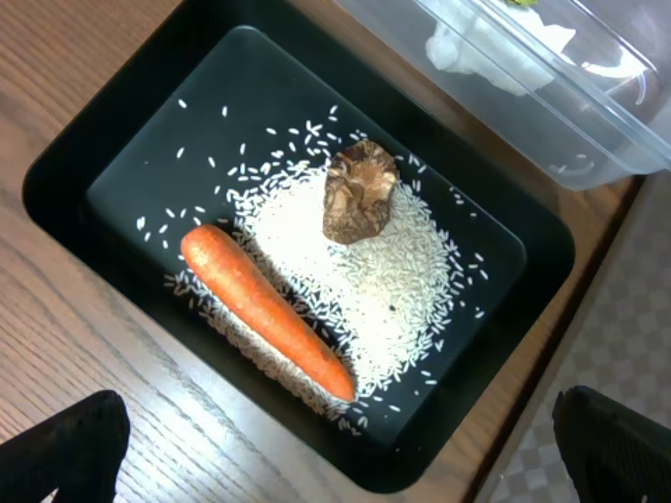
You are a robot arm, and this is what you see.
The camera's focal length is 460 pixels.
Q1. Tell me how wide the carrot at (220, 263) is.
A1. The carrot at (220, 263) has a width of 2.4 centimeters.

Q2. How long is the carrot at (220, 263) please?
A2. Based on the photo, the length of the carrot at (220, 263) is estimated at 12.9 centimeters.

